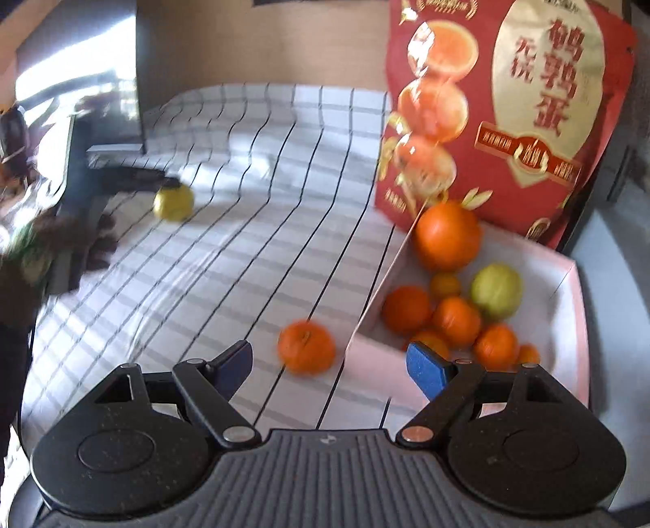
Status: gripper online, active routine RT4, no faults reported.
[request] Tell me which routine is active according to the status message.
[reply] The active routine is RT4.
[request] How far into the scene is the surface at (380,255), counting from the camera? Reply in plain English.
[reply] Maybe 36.2cm.
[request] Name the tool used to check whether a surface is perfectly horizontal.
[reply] A spirit level
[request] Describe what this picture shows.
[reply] A black gripper reaches over a white cloth with dark grid lines, where an orange fruit lies beside an open box of fruit and a red printed bag, while another gripper holds a yellow object at the left.
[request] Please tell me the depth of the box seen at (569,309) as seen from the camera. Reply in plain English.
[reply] The box seen at (569,309) sits about 24.3cm away.
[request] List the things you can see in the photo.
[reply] There are oranges, smaller orange fruits, a yellow-green fruit, an open box, a red bag with Chinese writing, a checked cloth, black gripper jaws and another gripper holding a yellow object.
